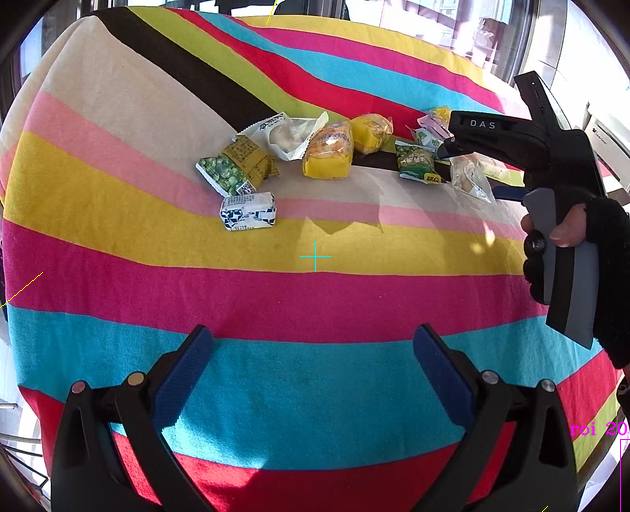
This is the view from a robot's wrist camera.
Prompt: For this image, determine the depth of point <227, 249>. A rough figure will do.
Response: 148 millimeters

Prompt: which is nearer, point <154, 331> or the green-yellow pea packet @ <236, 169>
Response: point <154, 331>

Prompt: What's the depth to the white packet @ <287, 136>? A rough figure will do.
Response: 180 millimeters

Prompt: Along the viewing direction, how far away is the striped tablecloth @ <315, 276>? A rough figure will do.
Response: 142 millimeters

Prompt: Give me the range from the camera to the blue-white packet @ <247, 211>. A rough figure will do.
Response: 147 millimeters

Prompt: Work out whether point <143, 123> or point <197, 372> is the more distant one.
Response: point <143, 123>

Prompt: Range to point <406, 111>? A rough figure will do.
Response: 288 millimeters

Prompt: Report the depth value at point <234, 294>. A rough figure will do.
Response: 129 millimeters

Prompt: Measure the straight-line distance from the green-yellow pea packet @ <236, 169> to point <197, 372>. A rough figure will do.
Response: 128 millimeters

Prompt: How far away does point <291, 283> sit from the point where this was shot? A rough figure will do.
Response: 137 millimeters

